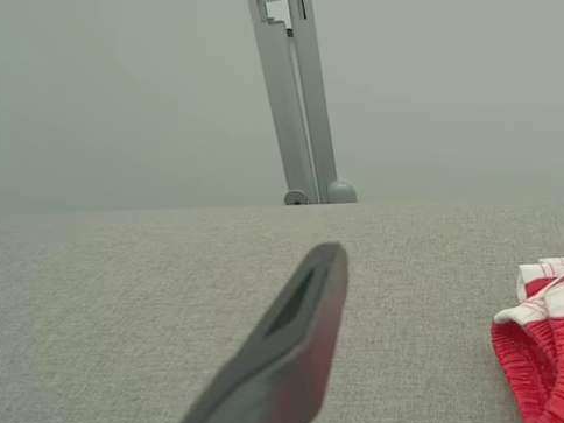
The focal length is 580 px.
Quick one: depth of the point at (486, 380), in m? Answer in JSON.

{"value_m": 0.281}

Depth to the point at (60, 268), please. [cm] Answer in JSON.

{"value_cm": 47.2}

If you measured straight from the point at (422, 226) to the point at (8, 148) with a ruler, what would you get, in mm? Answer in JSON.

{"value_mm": 694}

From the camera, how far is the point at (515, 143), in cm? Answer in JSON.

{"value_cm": 72.7}

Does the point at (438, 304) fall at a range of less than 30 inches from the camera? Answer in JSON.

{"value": true}

